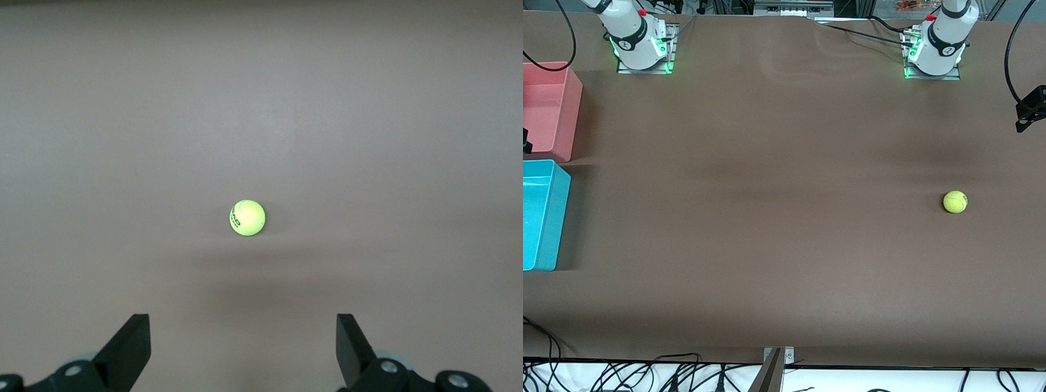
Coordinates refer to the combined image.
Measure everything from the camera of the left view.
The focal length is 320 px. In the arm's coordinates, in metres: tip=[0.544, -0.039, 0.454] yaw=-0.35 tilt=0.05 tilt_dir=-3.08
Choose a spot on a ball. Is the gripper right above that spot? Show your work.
Ball: pixel (246, 218)
Spot straight below the gripper: (269, 205)
Offset right in the picture ≈ -0.041 m
Offset up in the picture ≈ -0.014 m
Picture right, in the arm's axes = (cos(yaw), sin(yaw)) = (cos(-0.35), sin(-0.35)) = (0.939, -0.343)
Picture up, in the arm's axes = (-sin(yaw), cos(yaw)) = (0.343, 0.939)
Move = offset right × picture right + offset up × picture up = -0.041 × (0.939, -0.343) + (-0.014) × (0.343, 0.939) = (-0.043, 0.001) m
Target = tip + move = (0.544, -0.039) + (-0.043, 0.001) = (0.501, -0.038) m
Length of the move = √((-0.043)² + 0.001²) = 0.043 m
Lined up (within 0.02 m)? 0.043 ≥ 0.02, so no
